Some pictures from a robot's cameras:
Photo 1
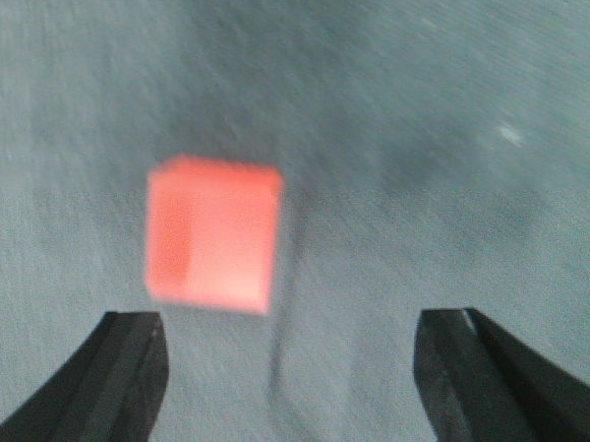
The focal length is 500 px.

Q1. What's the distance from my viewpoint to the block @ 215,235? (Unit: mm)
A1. 146

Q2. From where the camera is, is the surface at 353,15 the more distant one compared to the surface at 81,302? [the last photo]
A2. No.

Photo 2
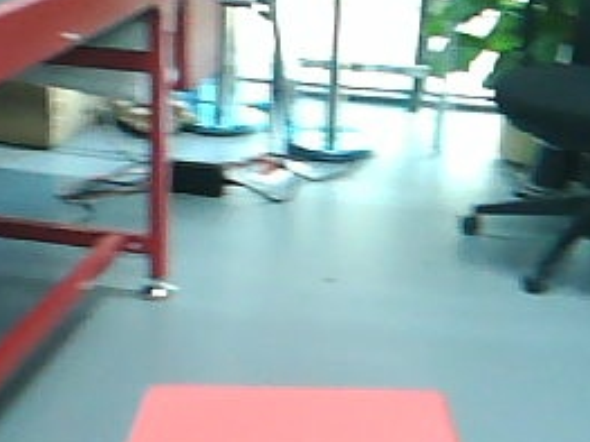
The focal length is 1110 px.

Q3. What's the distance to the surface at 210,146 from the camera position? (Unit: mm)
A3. 3612

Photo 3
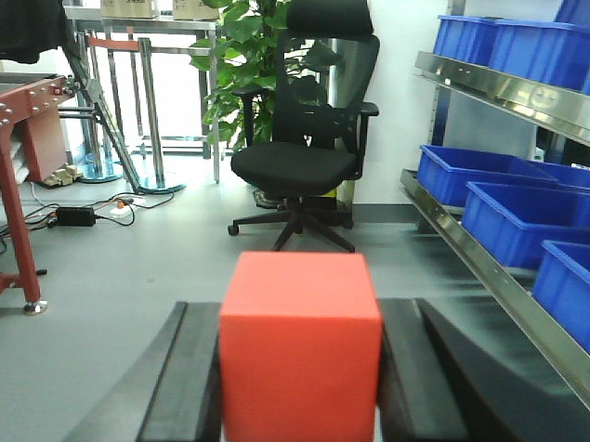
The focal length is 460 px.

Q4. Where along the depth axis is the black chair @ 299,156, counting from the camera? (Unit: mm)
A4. 2025

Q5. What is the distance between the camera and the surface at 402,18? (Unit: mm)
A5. 2024

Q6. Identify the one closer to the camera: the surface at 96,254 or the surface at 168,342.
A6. surface at 168,342

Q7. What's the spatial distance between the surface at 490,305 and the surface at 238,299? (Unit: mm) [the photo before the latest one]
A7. 581

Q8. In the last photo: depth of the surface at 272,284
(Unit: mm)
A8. 93

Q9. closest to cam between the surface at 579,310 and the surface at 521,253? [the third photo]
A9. surface at 579,310

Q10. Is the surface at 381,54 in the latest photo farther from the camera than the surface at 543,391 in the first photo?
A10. Yes.

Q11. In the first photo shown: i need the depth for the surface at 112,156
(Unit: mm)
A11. 166

